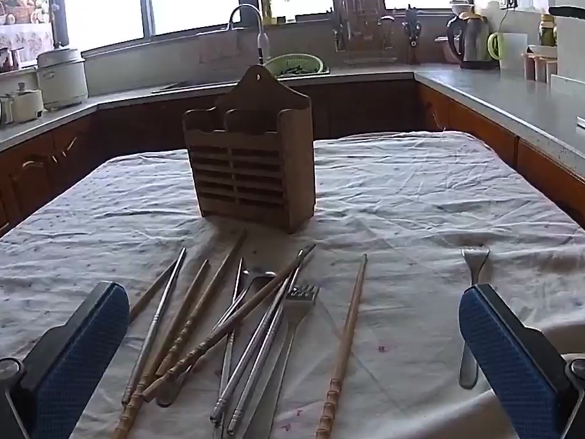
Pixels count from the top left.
Side to side, the width of the wooden slatted utensil holder at column 252, row 163 is about 6.2 inches.
In camera coordinates, the cloth-covered table at column 412, row 192 has a depth of 20.2 inches.
The fork at column 284, row 352 sits 10.5 inches from the camera.
The kettle at column 469, row 40 is at a depth of 59.0 inches.
